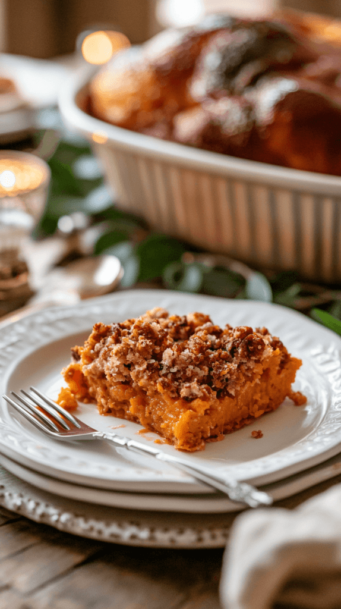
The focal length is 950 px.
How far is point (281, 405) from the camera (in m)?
0.479
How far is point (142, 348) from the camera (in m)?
0.457
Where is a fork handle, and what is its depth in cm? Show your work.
Pixel: (195, 471)
Endpoints: (98, 431), (271, 503)
Size in pixels = √((271 - 98)² + (503 - 431)²) = 187 px
Real size ≈ 7.8 cm
Distance from the camera = focal length · real size / size in pixels = 950 · 7.8 / 187 = 39.6 cm
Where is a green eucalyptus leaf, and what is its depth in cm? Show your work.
Pixel: (157, 255)
Endpoints: (138, 276), (175, 238)
Size in pixels = √((175 - 138)² + (276 - 238)²) = 53 px
Real size ≈ 3.8 cm
Distance from the camera = focal length · real size / size in pixels = 950 · 3.8 / 53 = 68.1 cm
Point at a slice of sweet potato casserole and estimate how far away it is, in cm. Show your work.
Pixel: (182, 376)
Endpoints: (63, 370), (293, 379)
Size in pixels = √((293 - 63)² + (379 - 370)²) = 230 px
Real size ≈ 11.2 cm
Distance from the camera = focal length · real size / size in pixels = 950 · 11.2 / 230 = 46.3 cm
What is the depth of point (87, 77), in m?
0.814
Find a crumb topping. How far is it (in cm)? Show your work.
Pixel: (177, 353)
Endpoints: (73, 351), (288, 357)
Size in pixels = √((288 - 73)² + (357 - 351)²) = 215 px
Real size ≈ 10.4 cm
Distance from the camera = focal length · real size / size in pixels = 950 · 10.4 / 215 = 46.0 cm
